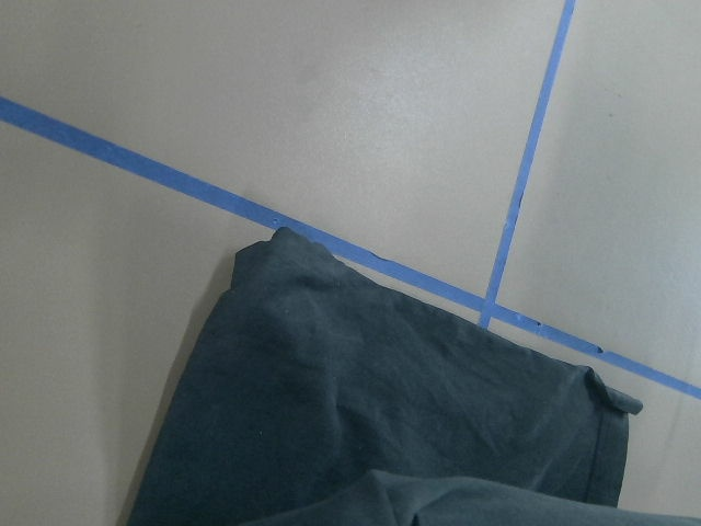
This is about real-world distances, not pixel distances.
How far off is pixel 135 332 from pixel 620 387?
38.7 centimetres

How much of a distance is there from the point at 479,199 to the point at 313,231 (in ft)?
0.419

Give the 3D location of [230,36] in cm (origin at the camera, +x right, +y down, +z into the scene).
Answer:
(-6.5, -12.3, 27.4)

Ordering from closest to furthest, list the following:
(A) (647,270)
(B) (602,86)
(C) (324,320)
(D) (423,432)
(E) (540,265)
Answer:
(C) (324,320) < (D) (423,432) < (E) (540,265) < (B) (602,86) < (A) (647,270)

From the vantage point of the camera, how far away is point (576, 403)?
0.393m

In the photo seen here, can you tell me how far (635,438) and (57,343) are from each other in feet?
1.489

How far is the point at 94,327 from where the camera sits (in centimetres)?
24.8

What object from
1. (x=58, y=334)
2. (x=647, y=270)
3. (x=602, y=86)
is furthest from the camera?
(x=647, y=270)

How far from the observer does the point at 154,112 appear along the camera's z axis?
257 mm

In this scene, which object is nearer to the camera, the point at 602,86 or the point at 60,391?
the point at 60,391

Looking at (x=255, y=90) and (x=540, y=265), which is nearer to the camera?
(x=255, y=90)

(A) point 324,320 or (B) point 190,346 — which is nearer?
(B) point 190,346

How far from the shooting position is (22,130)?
232 mm

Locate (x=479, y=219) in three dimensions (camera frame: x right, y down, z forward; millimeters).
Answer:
(90, -32, 357)

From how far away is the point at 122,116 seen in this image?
251 mm

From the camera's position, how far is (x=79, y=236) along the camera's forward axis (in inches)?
9.59

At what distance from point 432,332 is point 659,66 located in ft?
1.088

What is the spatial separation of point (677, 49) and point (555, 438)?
363 mm

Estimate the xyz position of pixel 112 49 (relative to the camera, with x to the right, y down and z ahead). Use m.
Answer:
(-0.116, -0.105, 0.248)

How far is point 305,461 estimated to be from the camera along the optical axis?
0.956 ft

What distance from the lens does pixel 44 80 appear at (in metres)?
0.235

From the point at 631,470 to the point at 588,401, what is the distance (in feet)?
0.340

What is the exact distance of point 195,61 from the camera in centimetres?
26.6
